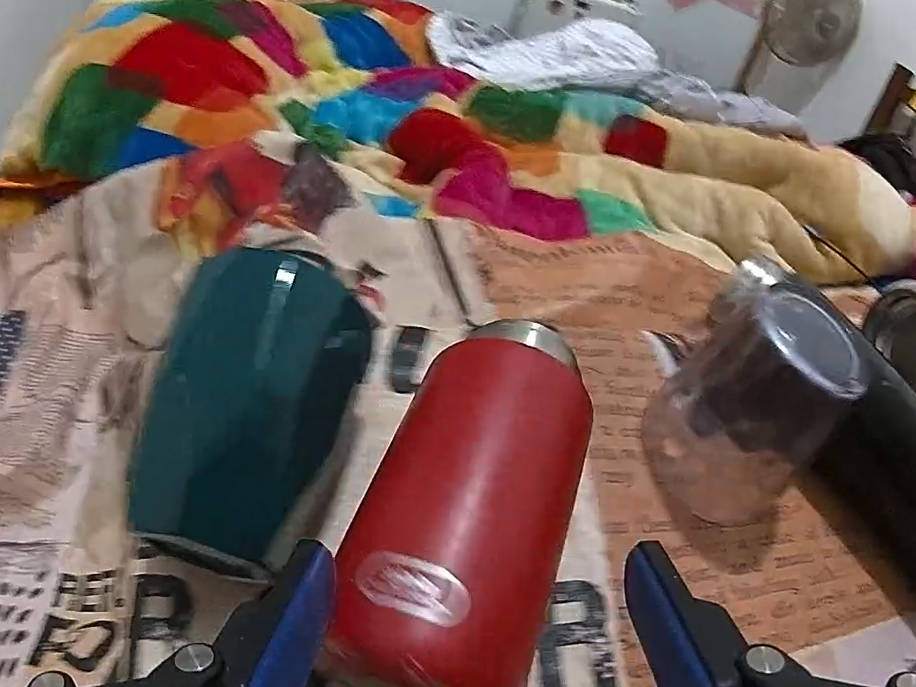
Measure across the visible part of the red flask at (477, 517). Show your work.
Real size ≈ 5.5 cm
Endpoints: (367, 490), (564, 539)
Size in the image = √((564 − 367)² + (539 − 490)²) = 203 px
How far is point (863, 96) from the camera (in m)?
1.246
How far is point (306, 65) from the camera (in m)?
0.595
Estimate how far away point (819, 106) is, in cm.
145.2
